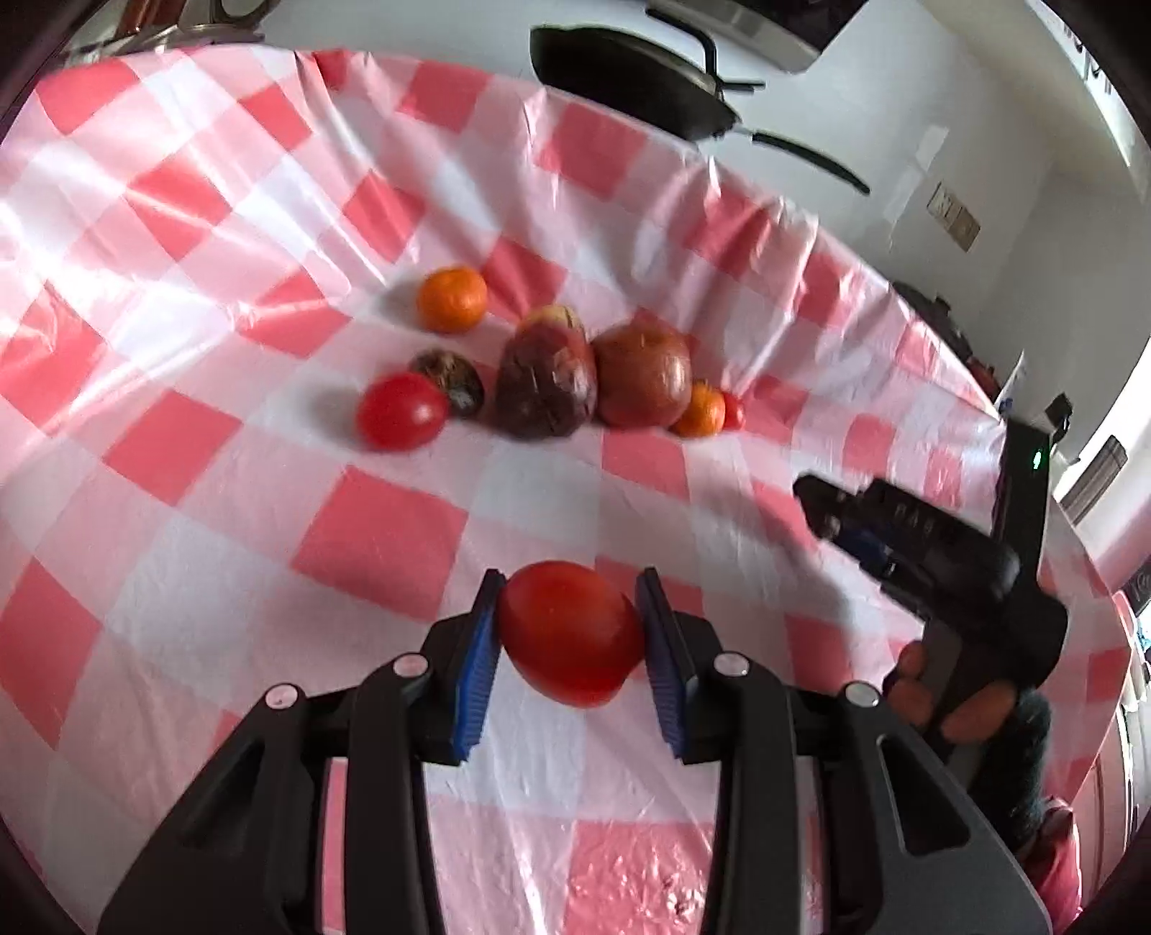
Before I pick it up, is the dark red fruit wider than 2 cm? Yes
How far from the red-and-white checked plastic cloth at <375, 547> is the red tomato at <572, 634>? About 8.8 cm
Which is the more faraway one, the small tomato at <732, 411> or the red tomato at <572, 634>? The small tomato
I want to know how far the brown apple is from the camera. About 22.9 cm
How far is the dark red fruit from me, looking through this camera? About 19.7 cm
